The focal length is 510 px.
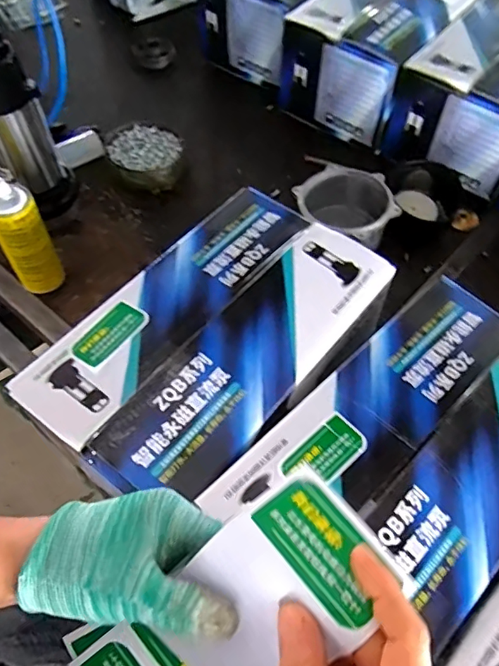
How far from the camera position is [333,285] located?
60.3cm

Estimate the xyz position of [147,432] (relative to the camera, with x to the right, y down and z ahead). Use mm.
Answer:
(-100, 100, 498)

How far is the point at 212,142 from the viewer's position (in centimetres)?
102.8

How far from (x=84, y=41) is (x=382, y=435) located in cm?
125.7

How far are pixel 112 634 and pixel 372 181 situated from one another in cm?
77.7

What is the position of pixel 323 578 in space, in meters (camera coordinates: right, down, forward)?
(0.041, 0.135, 0.265)

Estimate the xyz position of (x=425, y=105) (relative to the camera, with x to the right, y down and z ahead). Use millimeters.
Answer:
(302, -384, 889)

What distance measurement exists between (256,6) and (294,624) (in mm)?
1083

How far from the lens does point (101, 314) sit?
1.930 feet

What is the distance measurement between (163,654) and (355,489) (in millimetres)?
221

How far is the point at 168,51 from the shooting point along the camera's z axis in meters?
1.186

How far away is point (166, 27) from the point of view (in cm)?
125.0

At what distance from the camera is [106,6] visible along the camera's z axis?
133.0cm

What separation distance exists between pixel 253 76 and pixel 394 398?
886mm

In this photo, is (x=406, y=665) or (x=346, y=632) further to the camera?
(x=346, y=632)

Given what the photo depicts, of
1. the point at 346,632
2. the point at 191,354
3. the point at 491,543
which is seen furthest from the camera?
the point at 191,354

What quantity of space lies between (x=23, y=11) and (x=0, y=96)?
72.4 cm

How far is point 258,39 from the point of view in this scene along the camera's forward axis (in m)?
1.073

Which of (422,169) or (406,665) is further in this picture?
(422,169)

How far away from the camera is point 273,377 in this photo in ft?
1.766

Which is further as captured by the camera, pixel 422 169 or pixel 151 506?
pixel 422 169

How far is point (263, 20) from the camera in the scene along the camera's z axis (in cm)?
103.3

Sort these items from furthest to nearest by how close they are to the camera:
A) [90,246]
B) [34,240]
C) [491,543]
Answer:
1. [90,246]
2. [34,240]
3. [491,543]
